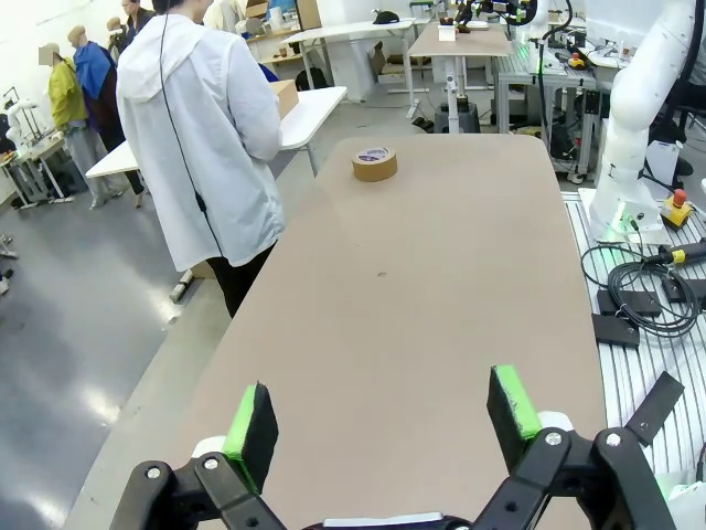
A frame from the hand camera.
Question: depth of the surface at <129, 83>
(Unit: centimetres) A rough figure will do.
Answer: It's roughly 76 cm from the lens.

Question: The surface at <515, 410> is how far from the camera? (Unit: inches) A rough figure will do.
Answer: About 4 in from the camera.

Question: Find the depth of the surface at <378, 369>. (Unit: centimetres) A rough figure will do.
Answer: Somewhere near 56 cm.

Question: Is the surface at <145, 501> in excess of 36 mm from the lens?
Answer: yep

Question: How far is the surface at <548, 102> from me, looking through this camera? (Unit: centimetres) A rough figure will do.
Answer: About 204 cm from the camera.

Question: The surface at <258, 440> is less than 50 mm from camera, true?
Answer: nope

